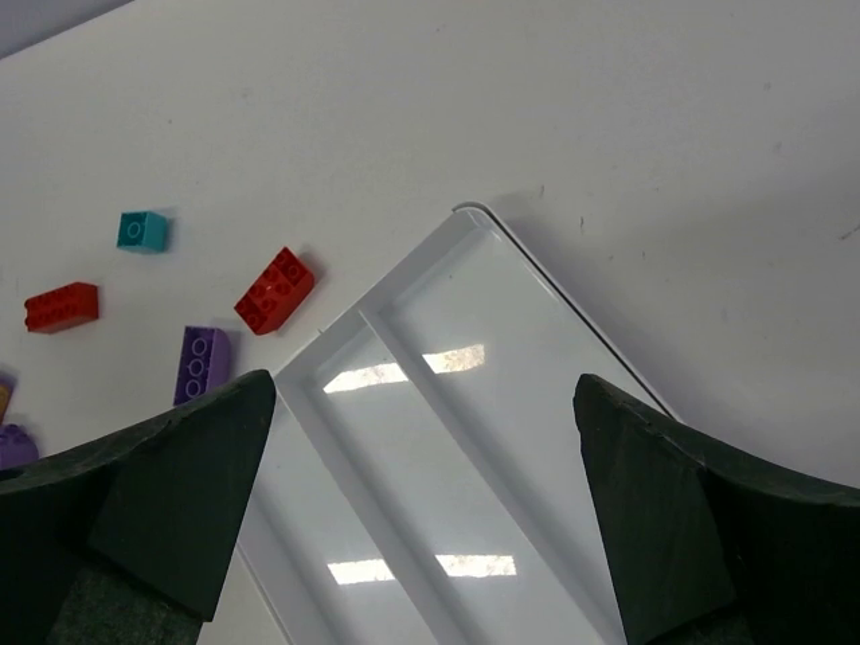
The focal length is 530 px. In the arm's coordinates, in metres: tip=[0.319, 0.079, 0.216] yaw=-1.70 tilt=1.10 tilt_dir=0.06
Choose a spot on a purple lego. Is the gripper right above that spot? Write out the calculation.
Purple lego: pixel (204, 362)
Where the gripper would land: (544, 404)
Offset right in the picture ≈ -0.252 m
Offset up in the picture ≈ 0.034 m
Picture right, in the arm's axes = (cos(yaw), sin(yaw)) = (cos(-1.70), sin(-1.70)) = (-0.129, -0.992)
Picture up, in the arm's axes = (-sin(yaw), cos(yaw)) = (0.992, -0.129)
Move = offset right · picture right + offset up · picture up = -0.252 · (-0.129, -0.992) + 0.034 · (0.992, -0.129) = (0.066, 0.246) m
Goal = tip + move = (0.319, 0.079) + (0.066, 0.246) = (0.385, 0.325) m
Length of the move = √(0.066² + 0.246²) = 0.255 m
Lined up (within 0.02 m)? 0.255 ≥ 0.02, so no
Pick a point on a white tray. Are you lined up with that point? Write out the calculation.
White tray: pixel (422, 511)
Where the gripper would land: (544, 404)
Offset right in the picture ≈ -0.081 m
Offset up in the picture ≈ -0.067 m
Picture right, in the arm's axes = (cos(yaw), sin(yaw)) = (cos(-1.70), sin(-1.70)) = (-0.129, -0.992)
Picture up, in the arm's axes = (-sin(yaw), cos(yaw)) = (0.992, -0.129)
Move = offset right · picture right + offset up · picture up = -0.081 · (-0.129, -0.992) + (-0.067) · (0.992, -0.129) = (-0.056, 0.089) m
Goal = tip + move = (0.319, 0.079) + (-0.056, 0.089) = (0.263, 0.168) m
Length of the move = √((-0.056)² + 0.089²) = 0.105 m
Lined up (within 0.02 m)? 0.105 ≥ 0.02, so no
